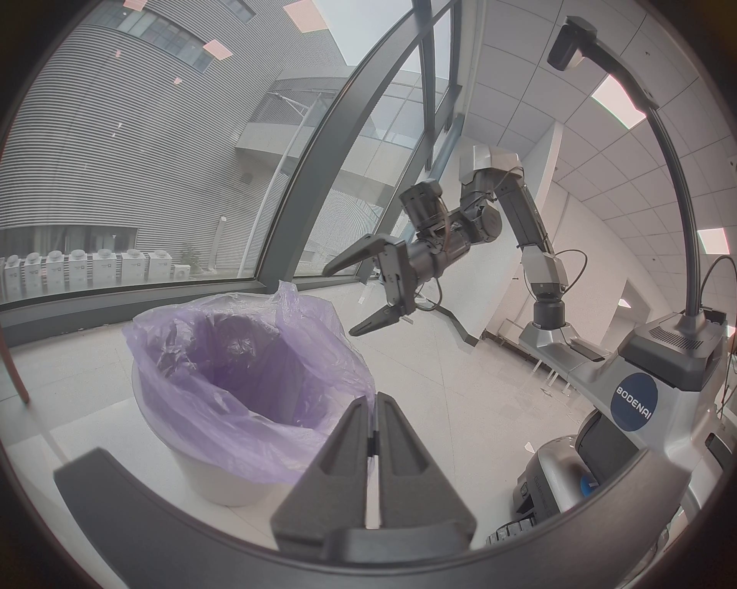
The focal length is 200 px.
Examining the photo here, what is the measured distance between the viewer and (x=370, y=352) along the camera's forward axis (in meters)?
0.855

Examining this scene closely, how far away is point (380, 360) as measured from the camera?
0.824 metres

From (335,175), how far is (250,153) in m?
0.342

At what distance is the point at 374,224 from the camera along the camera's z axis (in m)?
1.901

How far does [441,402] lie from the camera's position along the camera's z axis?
710 millimetres

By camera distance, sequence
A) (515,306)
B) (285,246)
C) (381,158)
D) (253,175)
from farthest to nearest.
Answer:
(515,306) > (381,158) > (285,246) > (253,175)

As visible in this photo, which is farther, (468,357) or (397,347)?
(468,357)

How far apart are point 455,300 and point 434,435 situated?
8.309 ft

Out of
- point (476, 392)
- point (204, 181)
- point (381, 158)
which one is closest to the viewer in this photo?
point (204, 181)

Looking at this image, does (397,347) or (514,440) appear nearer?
(514,440)

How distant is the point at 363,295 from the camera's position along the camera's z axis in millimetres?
1716

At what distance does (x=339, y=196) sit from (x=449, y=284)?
7.219 feet

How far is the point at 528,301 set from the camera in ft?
8.658

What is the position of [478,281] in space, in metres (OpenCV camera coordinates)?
(1.373, -0.169, 2.288)

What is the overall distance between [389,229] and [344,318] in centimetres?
132.1

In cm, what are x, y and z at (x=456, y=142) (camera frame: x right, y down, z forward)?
(138.4, -239.3, 248.5)

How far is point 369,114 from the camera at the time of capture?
674 millimetres

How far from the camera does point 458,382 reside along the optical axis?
942 millimetres

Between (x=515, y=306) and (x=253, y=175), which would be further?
(x=515, y=306)

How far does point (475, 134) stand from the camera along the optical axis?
2396 millimetres

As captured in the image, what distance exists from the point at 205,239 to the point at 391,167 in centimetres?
161.3

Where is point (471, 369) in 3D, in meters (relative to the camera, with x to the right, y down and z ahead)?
(0.712, 0.508, 1.228)

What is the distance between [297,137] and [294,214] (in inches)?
12.63
